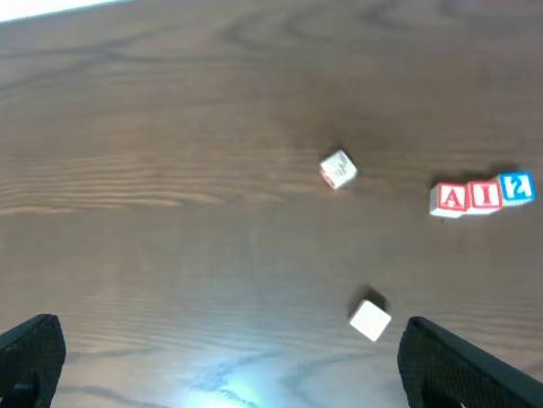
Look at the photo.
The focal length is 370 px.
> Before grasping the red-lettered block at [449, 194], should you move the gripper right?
Yes.
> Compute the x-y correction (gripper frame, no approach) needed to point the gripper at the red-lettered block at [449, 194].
241 mm right, 92 mm down.
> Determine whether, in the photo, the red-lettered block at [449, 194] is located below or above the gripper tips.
Above.
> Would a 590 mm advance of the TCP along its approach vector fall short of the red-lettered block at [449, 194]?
No.
